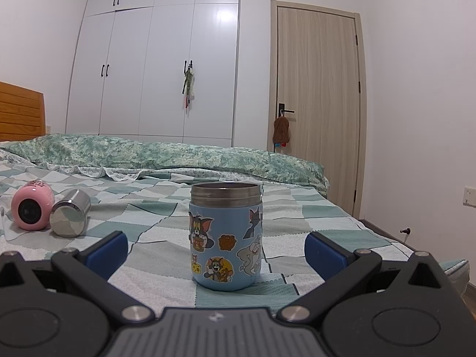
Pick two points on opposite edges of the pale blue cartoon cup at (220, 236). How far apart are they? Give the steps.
Real size ≈ 7.5 cm
Edges: (189, 236), (261, 236)
Size in pixels = 261 - 189 = 72 px
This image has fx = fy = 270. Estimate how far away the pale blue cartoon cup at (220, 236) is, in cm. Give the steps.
Depth = focal length * real size / size in pixels = 270 * 7.5 / 72 = 28.1 cm
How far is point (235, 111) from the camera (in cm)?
226.5
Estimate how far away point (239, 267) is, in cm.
25.8
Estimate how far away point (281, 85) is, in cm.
221.9
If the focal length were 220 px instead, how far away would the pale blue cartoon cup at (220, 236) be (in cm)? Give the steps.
Depth = focal length * real size / size in pixels = 220 * 7.5 / 72 = 22.9 cm
